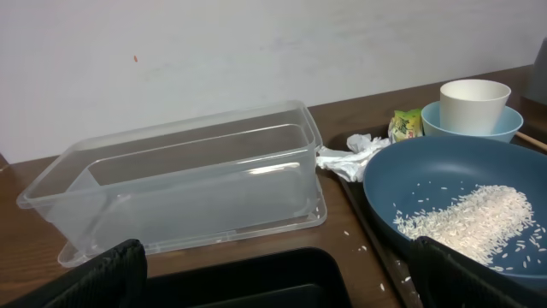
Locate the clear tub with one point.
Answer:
[189,185]

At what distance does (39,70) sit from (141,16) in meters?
0.227

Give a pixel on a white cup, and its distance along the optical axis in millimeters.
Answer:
(474, 104), 338 millimeters

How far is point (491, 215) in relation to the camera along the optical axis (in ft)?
0.916

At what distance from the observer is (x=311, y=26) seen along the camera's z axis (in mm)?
543

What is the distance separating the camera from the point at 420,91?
60.0 cm

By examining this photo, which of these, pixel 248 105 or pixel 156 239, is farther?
pixel 248 105

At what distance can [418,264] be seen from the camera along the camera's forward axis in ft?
0.281

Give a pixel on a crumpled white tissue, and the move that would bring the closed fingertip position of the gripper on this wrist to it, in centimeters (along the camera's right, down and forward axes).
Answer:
(350, 158), offset (10.0, -2.8, 26.9)

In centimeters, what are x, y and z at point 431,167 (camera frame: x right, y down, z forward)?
(19.7, 1.6, 34.9)

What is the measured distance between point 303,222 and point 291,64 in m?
0.365

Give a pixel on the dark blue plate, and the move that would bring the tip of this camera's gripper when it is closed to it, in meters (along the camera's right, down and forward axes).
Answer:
[419, 175], offset (0.181, -0.007, 0.250)

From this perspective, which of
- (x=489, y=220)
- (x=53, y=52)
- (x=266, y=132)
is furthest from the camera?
(x=53, y=52)

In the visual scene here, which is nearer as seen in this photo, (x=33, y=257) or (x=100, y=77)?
(x=33, y=257)

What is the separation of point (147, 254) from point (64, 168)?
159 millimetres

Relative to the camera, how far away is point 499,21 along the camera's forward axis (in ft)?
1.927

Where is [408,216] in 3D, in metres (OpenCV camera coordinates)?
(0.144, 0.067, 0.298)

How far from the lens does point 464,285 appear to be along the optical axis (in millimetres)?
64

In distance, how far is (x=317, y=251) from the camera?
0.246 metres

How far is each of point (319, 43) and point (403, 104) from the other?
211 millimetres

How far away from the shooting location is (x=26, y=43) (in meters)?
0.502
